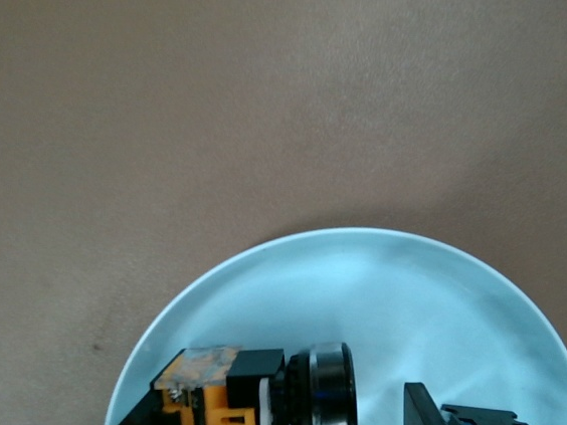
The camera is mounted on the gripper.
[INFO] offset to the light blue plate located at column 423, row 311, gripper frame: 5 centimetres to the right, 4 centimetres up, 0 centimetres back
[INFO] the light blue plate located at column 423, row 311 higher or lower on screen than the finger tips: higher
